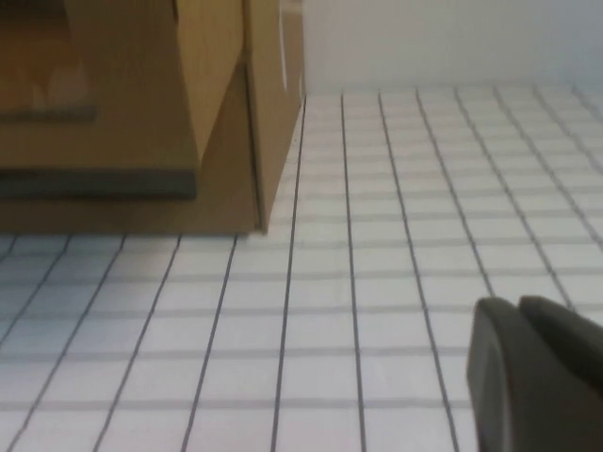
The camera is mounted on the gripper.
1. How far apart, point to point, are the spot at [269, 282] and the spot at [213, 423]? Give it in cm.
13.1 centimeters or so.
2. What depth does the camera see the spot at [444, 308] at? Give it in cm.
Depth: 39.2 centimeters.
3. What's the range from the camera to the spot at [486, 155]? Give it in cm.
It's about 59.1 centimeters away.
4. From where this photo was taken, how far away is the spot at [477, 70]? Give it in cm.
Depth: 75.4 centimeters.
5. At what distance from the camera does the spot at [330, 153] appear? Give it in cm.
I'd estimate 62.1 centimeters.
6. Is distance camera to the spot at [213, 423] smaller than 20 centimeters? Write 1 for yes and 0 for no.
0
